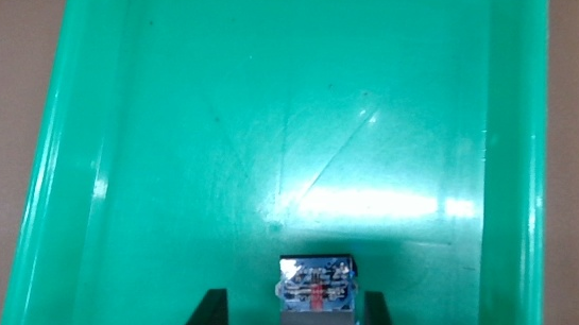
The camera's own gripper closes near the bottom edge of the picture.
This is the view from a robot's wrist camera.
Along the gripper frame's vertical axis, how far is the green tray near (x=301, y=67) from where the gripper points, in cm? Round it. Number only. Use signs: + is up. 11
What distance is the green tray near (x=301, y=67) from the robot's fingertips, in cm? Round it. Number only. 13
